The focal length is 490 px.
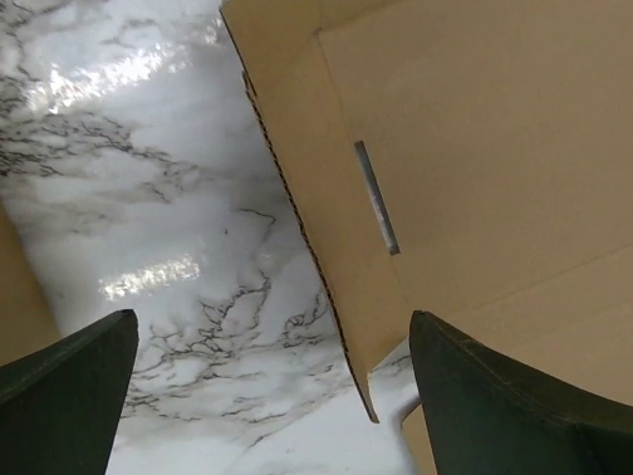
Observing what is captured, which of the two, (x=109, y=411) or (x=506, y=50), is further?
(x=506, y=50)

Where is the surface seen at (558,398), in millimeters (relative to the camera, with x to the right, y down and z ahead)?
(40, 27, 83)

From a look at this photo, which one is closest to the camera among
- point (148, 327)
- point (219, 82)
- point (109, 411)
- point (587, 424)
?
point (587, 424)

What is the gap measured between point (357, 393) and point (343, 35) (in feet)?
0.507

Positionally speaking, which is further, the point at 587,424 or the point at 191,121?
the point at 191,121

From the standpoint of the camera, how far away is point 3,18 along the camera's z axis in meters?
0.161

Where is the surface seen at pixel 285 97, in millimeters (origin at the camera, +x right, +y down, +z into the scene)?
(-11, -49, 174)

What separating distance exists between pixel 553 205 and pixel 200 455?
196mm

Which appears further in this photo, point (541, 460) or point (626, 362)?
point (626, 362)

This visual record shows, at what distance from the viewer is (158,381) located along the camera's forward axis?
0.213 m

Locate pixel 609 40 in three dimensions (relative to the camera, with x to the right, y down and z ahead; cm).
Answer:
(11.1, -7.4, 19.4)

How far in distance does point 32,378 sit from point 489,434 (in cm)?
8.6

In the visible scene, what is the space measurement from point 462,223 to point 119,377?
14.6 centimetres

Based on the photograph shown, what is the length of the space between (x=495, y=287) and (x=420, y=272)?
37 millimetres

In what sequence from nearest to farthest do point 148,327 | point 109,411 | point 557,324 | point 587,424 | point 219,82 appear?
1. point 587,424
2. point 109,411
3. point 219,82
4. point 148,327
5. point 557,324

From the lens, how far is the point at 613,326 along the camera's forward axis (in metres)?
0.238

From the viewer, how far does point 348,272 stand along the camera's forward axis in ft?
0.659

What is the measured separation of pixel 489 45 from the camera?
18.8cm

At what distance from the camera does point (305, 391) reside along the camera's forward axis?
22.5cm

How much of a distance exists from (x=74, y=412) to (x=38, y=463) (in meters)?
0.016

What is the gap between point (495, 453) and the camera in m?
0.088

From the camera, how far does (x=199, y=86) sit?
0.177 metres

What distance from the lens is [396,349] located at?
225mm
